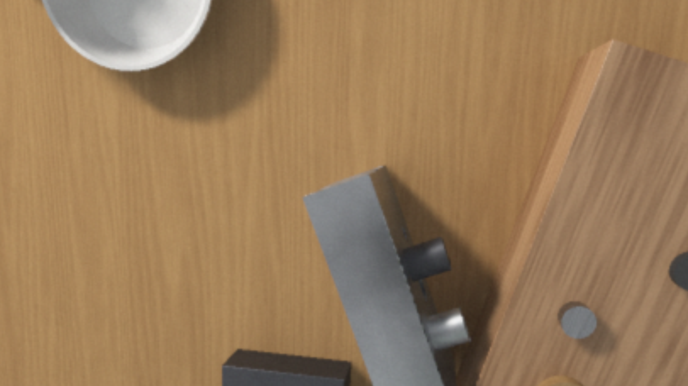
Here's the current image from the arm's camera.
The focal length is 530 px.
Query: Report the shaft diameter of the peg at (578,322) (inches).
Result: ~0.6 inches.
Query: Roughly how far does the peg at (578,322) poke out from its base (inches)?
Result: ~0.3 inches.
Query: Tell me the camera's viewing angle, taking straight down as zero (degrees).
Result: ~12 degrees.
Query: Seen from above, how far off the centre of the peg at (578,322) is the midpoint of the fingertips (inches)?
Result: ~3.3 inches.
